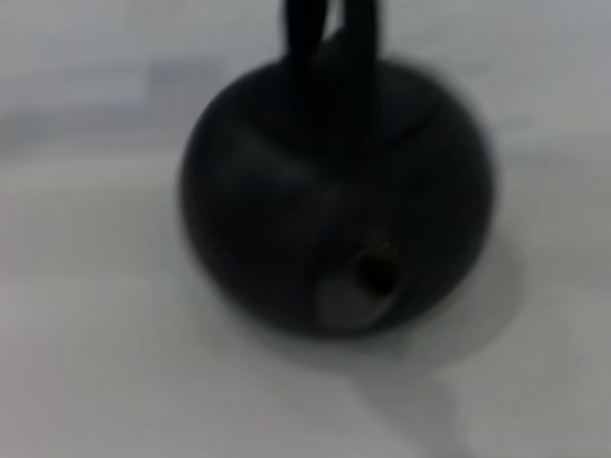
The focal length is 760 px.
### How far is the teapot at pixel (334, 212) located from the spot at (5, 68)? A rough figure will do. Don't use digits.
fourteen inches

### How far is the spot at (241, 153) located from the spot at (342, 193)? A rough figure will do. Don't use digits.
two inches

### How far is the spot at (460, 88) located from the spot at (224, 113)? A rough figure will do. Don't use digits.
nine inches

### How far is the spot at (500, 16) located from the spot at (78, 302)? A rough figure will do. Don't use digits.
fifteen inches

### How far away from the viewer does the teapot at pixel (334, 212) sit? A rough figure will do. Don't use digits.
ten inches

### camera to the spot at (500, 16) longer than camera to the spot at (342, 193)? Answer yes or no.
yes

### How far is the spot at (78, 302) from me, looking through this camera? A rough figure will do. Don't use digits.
thirteen inches

